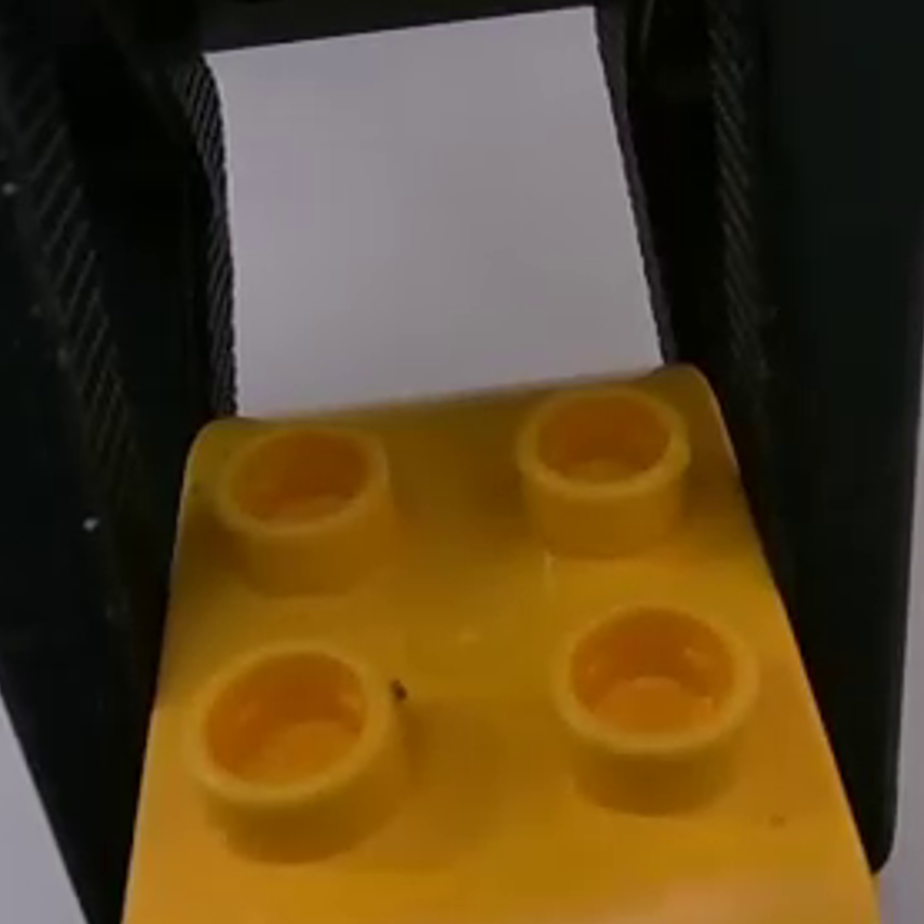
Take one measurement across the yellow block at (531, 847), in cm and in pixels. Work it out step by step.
Actual size ≈ 3.5 cm
Endpoints: (138, 847), (855, 847)
Size in the image = 855 - 138 = 717 px
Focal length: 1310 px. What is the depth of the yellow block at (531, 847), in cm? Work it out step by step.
Depth = focal length · actual size / size in the image = 1310 · 3.5 / 717 = 6.4 cm
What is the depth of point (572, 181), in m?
0.212
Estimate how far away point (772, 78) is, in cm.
6.4
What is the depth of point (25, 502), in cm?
6.6
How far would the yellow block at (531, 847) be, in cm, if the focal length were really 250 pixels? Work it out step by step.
Depth = focal length · actual size / size in the image = 250 · 3.5 / 717 = 1.2 cm
